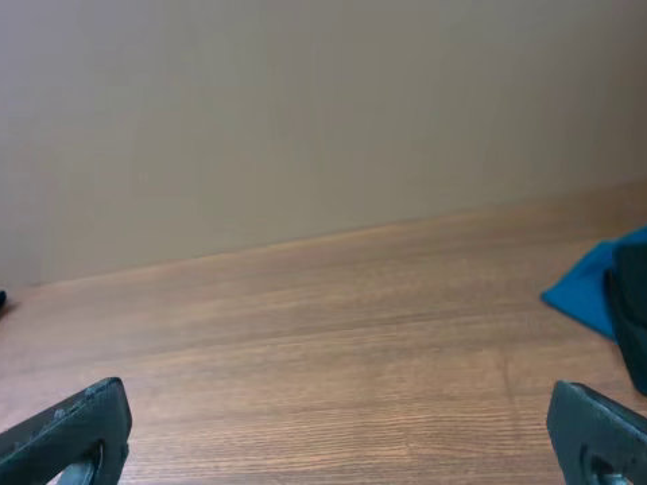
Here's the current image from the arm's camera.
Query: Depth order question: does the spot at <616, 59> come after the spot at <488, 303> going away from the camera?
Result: yes
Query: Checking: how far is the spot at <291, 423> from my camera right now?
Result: 341 mm
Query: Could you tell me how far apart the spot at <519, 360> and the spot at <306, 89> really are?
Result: 392 mm
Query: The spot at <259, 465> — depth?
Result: 314 mm
